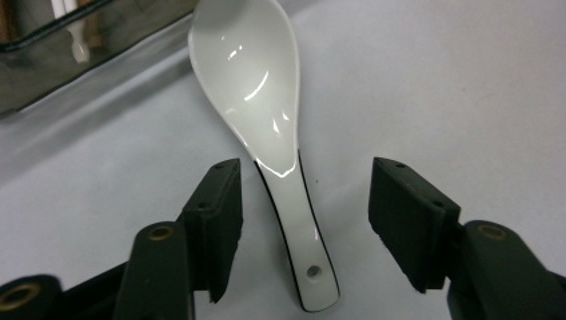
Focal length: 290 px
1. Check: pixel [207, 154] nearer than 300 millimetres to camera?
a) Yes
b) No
a) Yes
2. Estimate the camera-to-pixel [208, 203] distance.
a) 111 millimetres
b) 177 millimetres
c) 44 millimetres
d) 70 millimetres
d) 70 millimetres
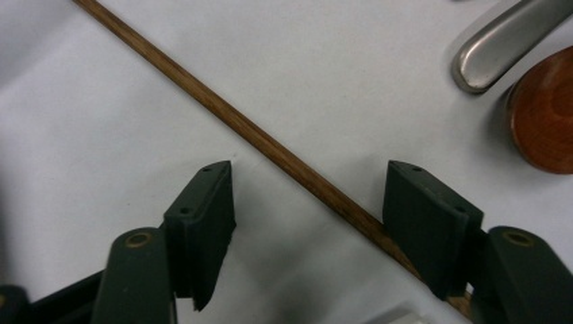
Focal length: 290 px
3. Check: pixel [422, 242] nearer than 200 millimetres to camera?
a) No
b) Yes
b) Yes
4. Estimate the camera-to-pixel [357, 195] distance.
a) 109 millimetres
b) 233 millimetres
a) 109 millimetres
